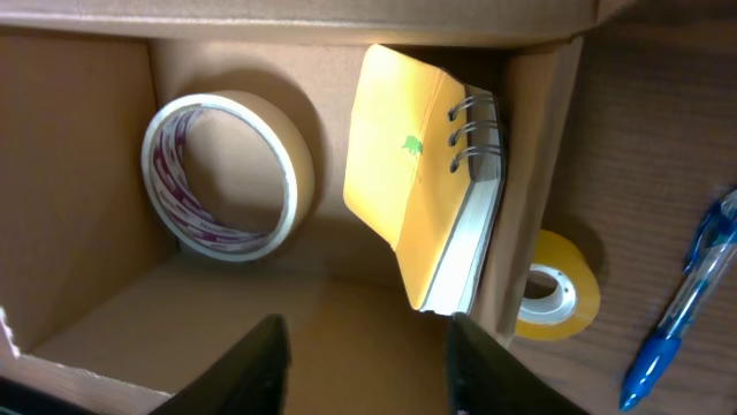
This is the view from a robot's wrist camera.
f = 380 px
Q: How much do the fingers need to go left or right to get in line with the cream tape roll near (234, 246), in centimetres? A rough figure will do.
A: Should be 7 centimetres left.
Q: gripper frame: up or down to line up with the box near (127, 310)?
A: The gripper should go down.
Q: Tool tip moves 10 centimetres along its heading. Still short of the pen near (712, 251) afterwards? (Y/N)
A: N
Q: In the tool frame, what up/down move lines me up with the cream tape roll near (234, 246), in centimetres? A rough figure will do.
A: Go 4 centimetres down.
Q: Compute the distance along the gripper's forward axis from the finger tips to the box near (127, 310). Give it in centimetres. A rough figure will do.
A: Around 8 centimetres to go.
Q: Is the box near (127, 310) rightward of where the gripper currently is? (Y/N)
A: N
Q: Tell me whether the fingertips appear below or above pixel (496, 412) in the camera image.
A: The fingertips appear above pixel (496, 412) in the camera image.
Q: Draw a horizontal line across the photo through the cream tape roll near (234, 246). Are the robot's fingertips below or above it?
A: In the photo, the robot's fingertips are below the cream tape roll near (234, 246).
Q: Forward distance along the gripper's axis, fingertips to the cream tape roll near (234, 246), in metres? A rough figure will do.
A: That'd be 0.11 metres.
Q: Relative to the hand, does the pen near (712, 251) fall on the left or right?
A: Right!
